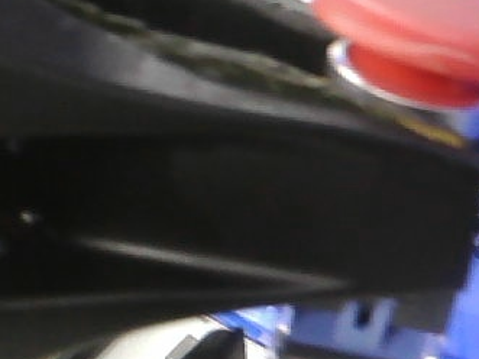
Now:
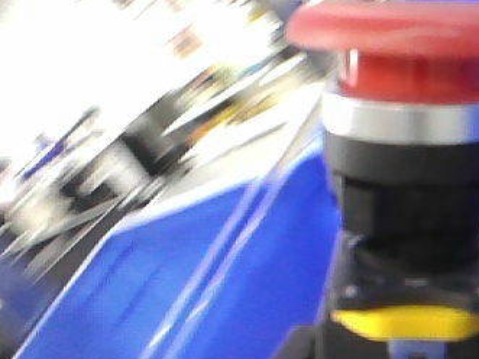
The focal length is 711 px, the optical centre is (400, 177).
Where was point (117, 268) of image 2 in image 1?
hidden
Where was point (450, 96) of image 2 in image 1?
moved
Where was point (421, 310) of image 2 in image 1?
moved
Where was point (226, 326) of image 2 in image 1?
hidden
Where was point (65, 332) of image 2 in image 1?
hidden
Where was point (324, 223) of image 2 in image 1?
hidden
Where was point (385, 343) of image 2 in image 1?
moved
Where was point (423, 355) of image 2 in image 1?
moved
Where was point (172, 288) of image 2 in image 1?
hidden
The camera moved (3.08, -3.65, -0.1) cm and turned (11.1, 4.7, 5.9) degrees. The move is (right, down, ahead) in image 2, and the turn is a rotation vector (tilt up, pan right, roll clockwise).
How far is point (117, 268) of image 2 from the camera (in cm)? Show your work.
In image 1: hidden, so can't triangulate
Depth ~ 96.9 cm
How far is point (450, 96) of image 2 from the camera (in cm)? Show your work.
In image 1: it moved, so can't triangulate
Depth ~ 9.2 cm
